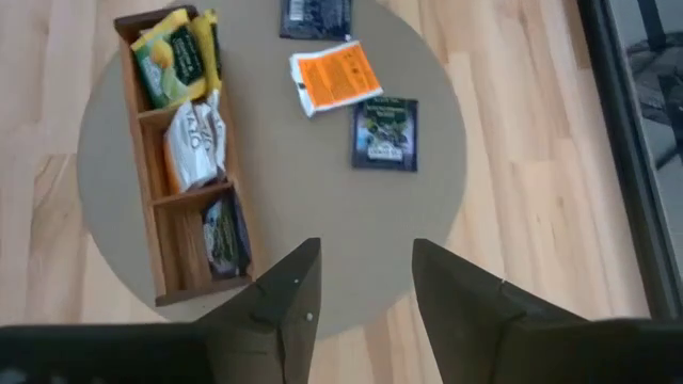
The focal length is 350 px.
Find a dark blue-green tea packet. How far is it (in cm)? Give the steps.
Pixel: (314, 19)
Edges: (281, 20), (350, 20)
Span in pixels = 350 - 281 = 69 px
Real span ≈ 7.3 cm
Distance = focal length × real span / span in pixels = 350 × 7.3 / 69 = 37.0 cm
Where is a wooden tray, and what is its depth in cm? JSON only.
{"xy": [172, 211], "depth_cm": 30.0}
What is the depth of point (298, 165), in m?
0.335
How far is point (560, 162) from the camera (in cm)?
34.6
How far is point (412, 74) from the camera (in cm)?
35.8
